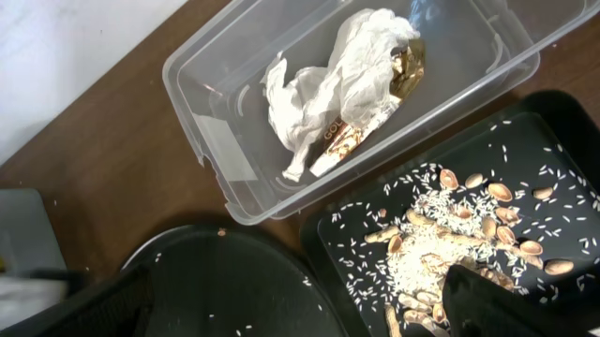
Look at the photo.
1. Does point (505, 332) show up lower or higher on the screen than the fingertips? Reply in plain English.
In the photo, point (505, 332) appears lower than the fingertips.
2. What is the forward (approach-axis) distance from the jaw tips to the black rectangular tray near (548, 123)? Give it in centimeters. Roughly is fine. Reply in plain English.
Only counting the approach direction, the black rectangular tray is forward of the fingertip plane by 20 centimeters.
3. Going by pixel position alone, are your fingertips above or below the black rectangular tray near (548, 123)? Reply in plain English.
The fingertips appear below the black rectangular tray near (548, 123) in the image.
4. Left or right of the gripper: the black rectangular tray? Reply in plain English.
With respect to the fingers, the black rectangular tray is located on the right.
